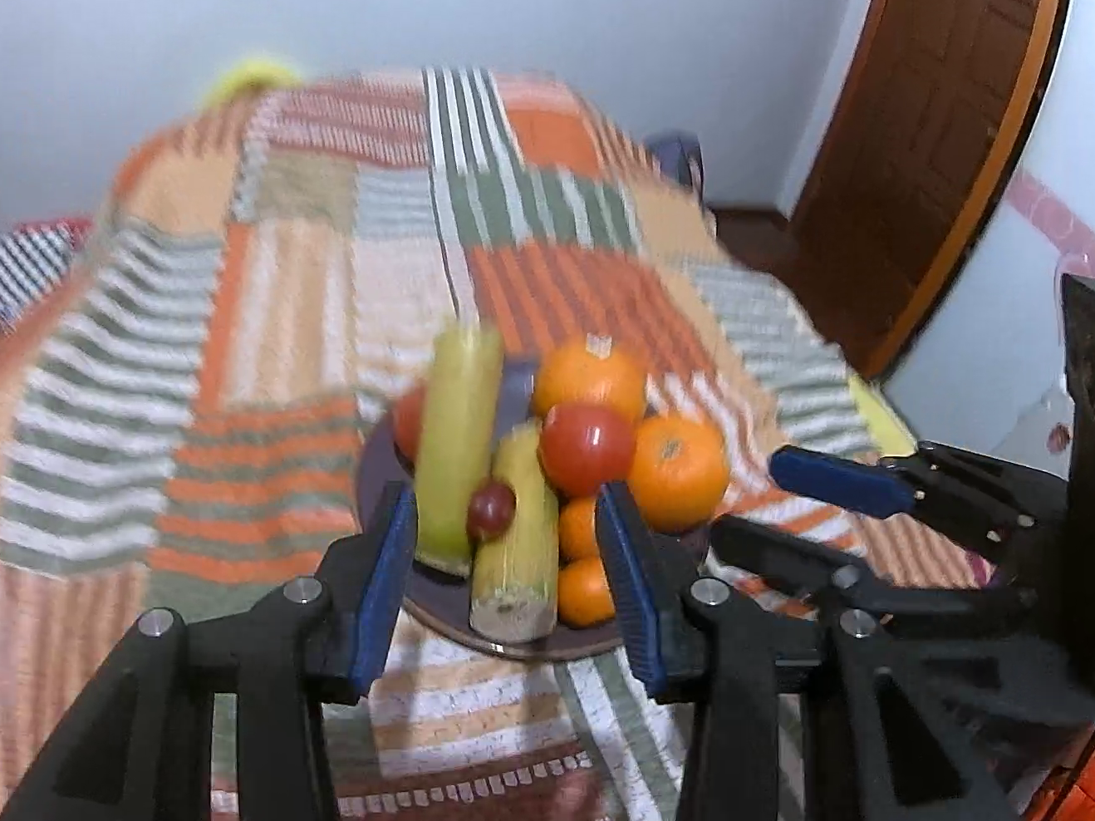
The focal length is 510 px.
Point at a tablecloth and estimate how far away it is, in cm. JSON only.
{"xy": [276, 344], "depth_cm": 31.7}
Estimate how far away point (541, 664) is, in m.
0.202
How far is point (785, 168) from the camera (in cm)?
191.2
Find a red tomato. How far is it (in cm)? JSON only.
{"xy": [586, 448], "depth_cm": 22.8}
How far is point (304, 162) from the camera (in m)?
0.439
